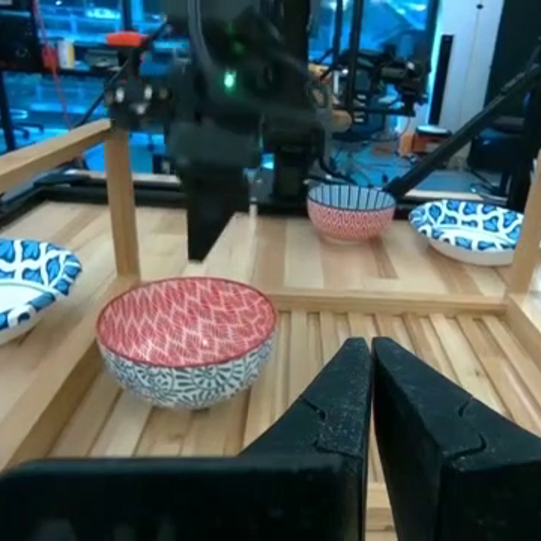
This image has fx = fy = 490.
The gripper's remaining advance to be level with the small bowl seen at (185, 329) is 23.6 cm.
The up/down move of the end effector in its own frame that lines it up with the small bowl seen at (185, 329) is 10.9 cm down.
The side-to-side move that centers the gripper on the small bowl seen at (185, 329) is 11.7 cm left.
